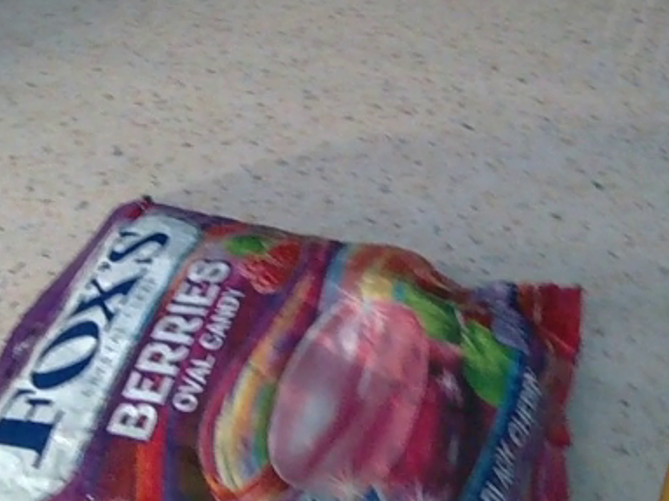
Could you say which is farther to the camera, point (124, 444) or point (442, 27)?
point (442, 27)

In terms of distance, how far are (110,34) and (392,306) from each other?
244mm

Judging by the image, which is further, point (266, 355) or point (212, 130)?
point (212, 130)

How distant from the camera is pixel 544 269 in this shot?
9.29 inches

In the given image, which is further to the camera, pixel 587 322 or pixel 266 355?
pixel 587 322

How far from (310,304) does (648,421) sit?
10.5 centimetres

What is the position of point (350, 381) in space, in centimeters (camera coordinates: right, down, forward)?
(0.4, 3.0, 16.1)

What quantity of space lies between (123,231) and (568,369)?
0.14m

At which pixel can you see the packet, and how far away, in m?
[290,437], 0.149 m

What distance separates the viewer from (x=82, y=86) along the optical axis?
0.31 metres

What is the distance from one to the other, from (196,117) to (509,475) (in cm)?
20.3

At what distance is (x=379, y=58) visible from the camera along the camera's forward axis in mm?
326

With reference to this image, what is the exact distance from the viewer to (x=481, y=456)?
14.7 centimetres

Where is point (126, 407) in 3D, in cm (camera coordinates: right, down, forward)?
(-4.8, 3.6, 15.7)

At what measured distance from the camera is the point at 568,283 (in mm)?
232

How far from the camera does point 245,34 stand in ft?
1.11

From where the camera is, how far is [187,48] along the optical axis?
0.33m

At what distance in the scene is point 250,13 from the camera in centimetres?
35.5
